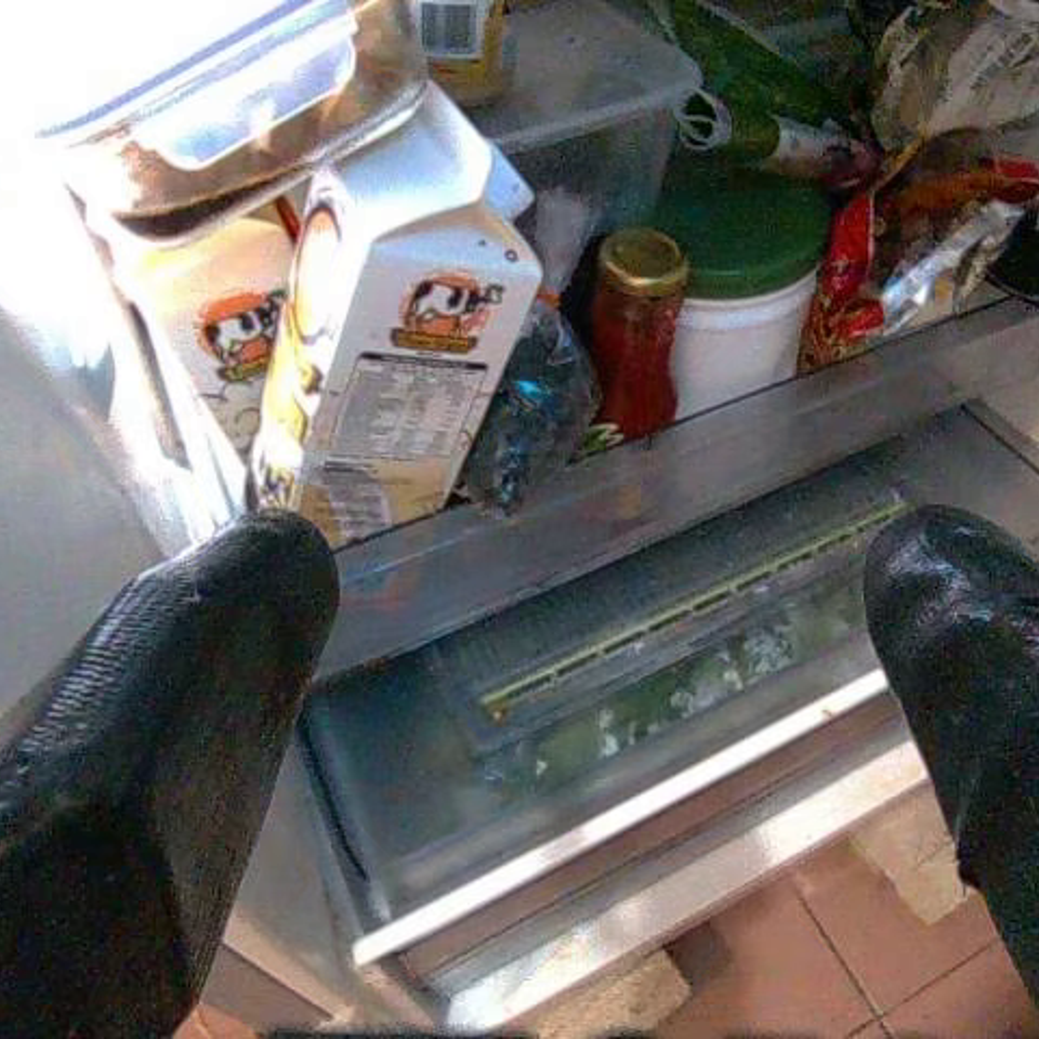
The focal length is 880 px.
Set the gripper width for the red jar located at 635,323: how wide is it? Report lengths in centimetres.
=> 3.6
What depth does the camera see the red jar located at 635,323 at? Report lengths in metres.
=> 0.377
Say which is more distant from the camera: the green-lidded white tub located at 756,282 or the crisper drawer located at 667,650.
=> crisper drawer
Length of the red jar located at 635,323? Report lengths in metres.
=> 0.097
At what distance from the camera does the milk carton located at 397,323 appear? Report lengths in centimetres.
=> 30.7
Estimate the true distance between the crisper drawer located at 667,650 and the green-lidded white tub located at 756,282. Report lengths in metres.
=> 0.198
